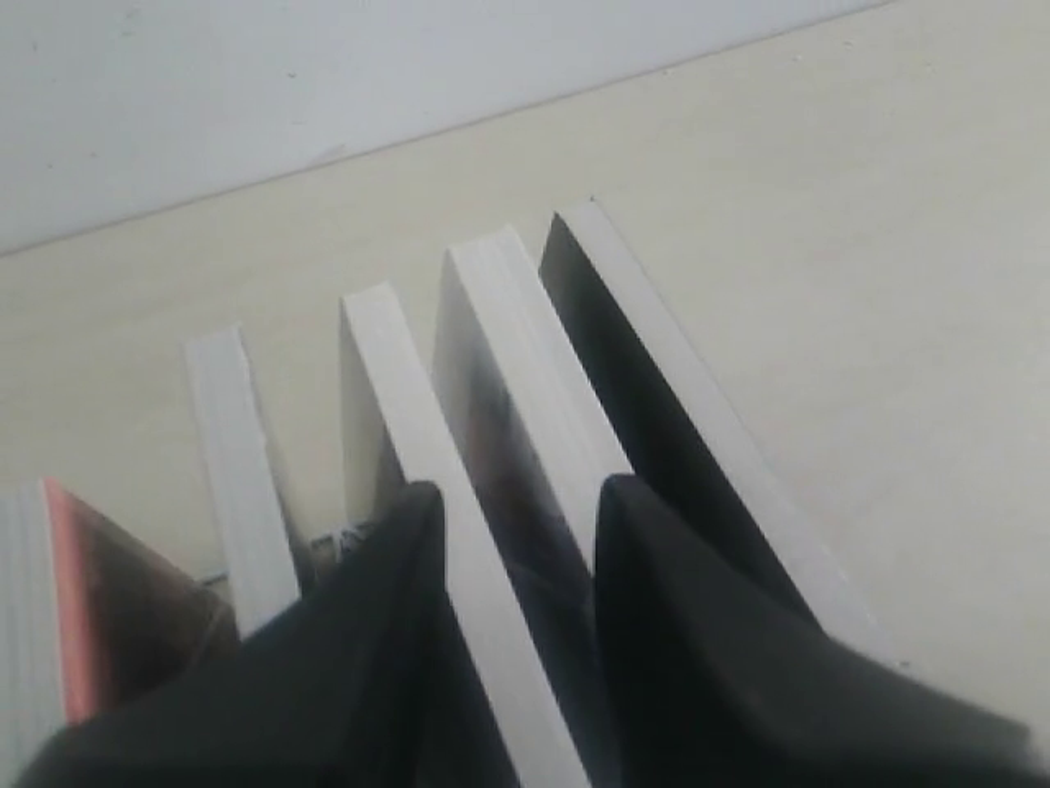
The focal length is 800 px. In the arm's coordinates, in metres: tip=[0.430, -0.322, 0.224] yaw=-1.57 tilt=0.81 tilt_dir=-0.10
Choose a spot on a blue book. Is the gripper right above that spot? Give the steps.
Blue book: at (410, 403)
Where the gripper would land: (509, 608)
Gap right in the image ≈ -0.022 m
Gap up in the image ≈ 0.042 m
Image right, in the arm's axes = (cos(yaw), sin(yaw)) = (cos(-1.57), sin(-1.57)) = (0.001, -1.000)
Image up, in the arm's axes = (-sin(yaw), cos(yaw)) = (1.000, 0.001)
Move = gap right * image right + gap up * image up = -0.022 * (0.001, -1.000) + 0.042 * (1.000, 0.001) = (0.042, 0.022) m
New position = tip + move = (0.430, -0.322) + (0.042, 0.022) = (0.472, -0.300) m
Length of the move = sqrt(0.042^2 + 0.022^2) = 0.047 m
Lined up (within 0.02 m)? 0.047 >= 0.02, so no
